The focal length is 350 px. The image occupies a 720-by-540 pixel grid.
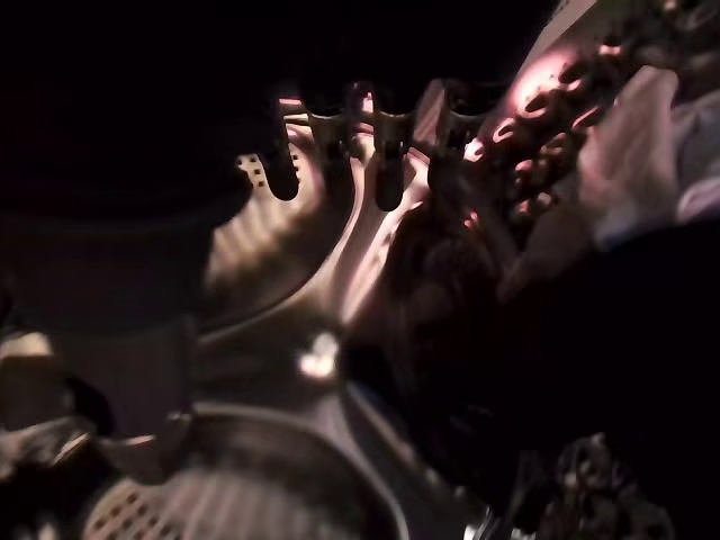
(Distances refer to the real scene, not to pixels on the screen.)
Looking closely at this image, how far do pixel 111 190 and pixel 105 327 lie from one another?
0.079ft

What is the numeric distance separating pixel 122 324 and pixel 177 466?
0.046 m

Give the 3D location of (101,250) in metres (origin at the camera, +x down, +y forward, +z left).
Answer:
(-0.006, 0.053, 0.036)

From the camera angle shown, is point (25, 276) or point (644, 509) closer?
point (25, 276)

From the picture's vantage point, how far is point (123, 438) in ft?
0.248

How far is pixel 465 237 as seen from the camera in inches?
6.71

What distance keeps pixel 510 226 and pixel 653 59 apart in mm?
89

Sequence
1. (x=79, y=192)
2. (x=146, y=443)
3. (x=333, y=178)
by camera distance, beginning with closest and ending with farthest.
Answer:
(x=79, y=192) < (x=146, y=443) < (x=333, y=178)

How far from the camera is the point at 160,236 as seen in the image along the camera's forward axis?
5.6 centimetres

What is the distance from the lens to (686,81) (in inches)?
5.58

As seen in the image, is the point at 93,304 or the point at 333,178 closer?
the point at 93,304

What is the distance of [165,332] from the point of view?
0.215 feet

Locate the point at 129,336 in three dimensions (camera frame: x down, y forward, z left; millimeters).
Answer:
(9, 63, 38)

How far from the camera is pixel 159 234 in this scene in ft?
0.183

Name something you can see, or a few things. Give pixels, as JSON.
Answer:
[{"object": "dim drum", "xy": [270, 258]}]

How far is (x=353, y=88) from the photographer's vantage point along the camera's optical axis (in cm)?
10.5

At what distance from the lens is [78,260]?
53mm

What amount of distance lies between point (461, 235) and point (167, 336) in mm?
142
